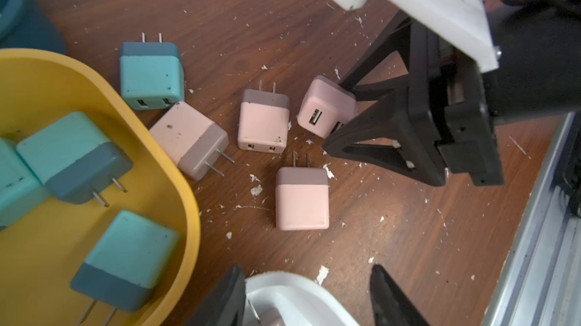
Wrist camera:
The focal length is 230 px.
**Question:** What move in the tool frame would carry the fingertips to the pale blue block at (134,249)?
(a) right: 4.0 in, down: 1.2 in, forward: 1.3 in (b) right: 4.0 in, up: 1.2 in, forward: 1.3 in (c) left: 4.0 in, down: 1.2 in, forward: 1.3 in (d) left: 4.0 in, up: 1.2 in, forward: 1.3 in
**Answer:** c

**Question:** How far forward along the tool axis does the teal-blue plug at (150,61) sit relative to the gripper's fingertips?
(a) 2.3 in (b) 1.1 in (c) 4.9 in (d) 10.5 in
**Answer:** c

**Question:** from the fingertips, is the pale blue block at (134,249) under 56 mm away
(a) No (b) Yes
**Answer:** a

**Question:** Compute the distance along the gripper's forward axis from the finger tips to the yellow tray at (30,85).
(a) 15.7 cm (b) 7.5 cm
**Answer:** b

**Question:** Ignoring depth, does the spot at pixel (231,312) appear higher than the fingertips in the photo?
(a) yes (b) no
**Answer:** b

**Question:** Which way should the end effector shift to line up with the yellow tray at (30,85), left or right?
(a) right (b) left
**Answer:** b

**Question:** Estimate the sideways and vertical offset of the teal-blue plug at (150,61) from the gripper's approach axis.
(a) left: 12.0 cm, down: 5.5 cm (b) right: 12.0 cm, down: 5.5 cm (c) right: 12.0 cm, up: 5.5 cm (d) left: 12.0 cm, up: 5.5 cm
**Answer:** d

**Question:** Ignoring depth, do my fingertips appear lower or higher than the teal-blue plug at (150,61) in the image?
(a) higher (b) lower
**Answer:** b

